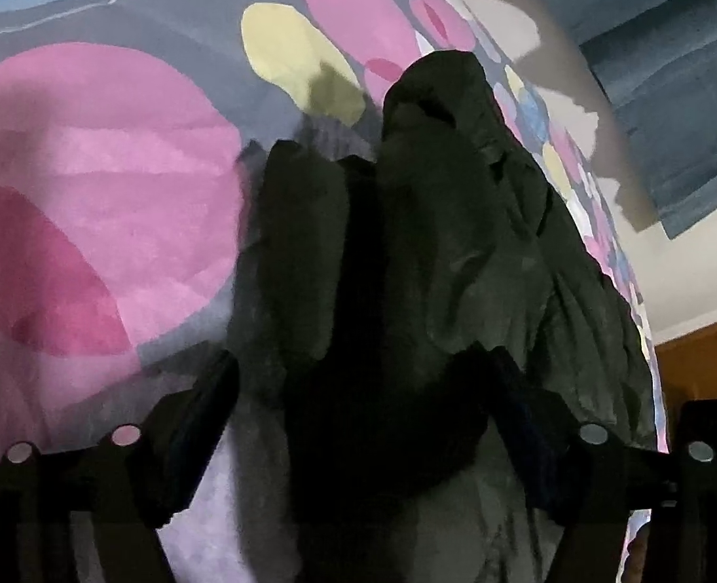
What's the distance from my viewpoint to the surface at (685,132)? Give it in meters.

0.74 m

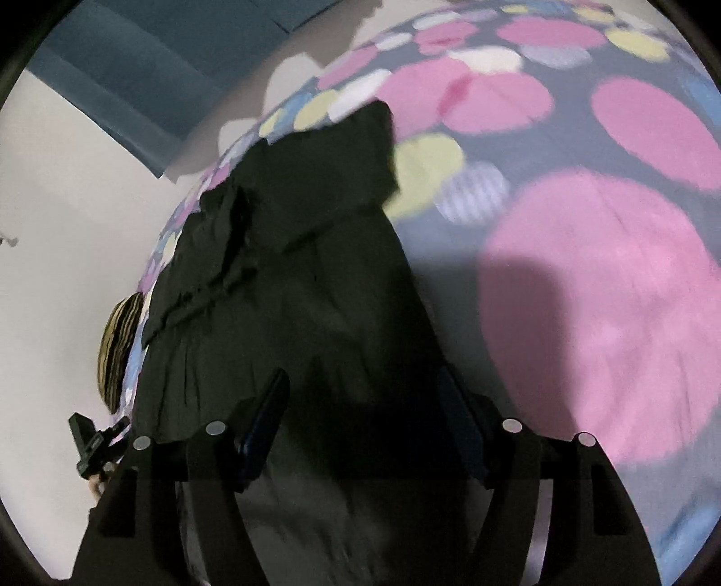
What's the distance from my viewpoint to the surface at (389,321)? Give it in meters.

0.14 m

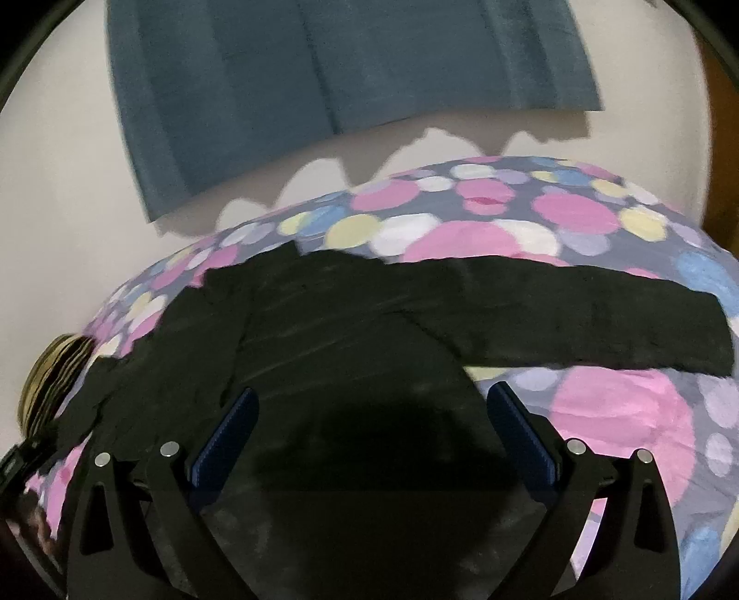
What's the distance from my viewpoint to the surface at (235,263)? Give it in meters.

0.50 m

